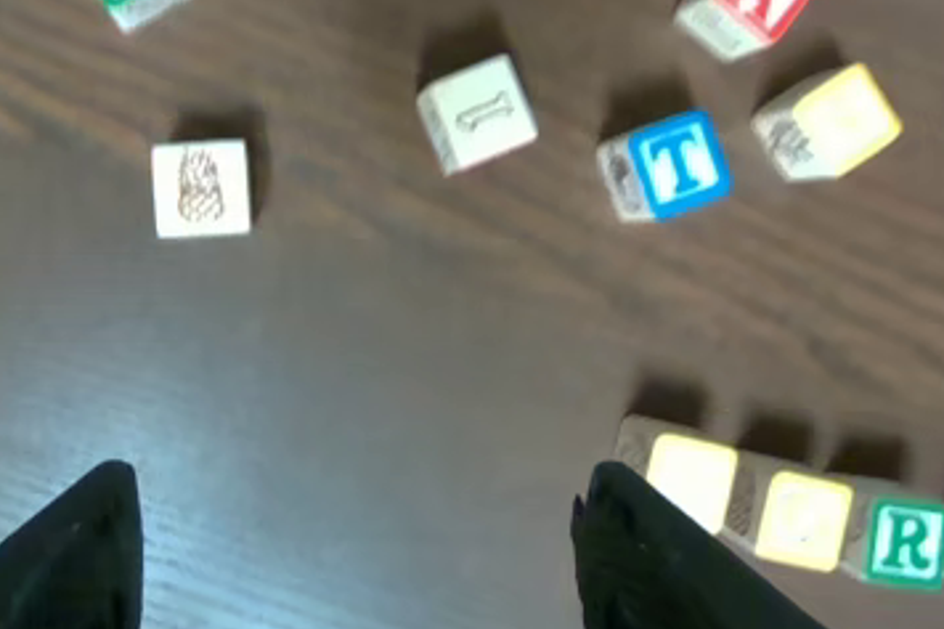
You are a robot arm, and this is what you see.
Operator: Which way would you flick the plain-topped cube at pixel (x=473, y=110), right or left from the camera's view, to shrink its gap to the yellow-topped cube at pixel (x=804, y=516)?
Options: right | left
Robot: right
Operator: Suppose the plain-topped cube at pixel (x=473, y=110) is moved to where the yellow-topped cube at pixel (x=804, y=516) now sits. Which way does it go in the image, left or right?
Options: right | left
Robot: right
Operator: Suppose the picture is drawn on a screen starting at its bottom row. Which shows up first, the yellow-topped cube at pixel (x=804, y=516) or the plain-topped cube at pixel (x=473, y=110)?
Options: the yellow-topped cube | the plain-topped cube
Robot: the yellow-topped cube
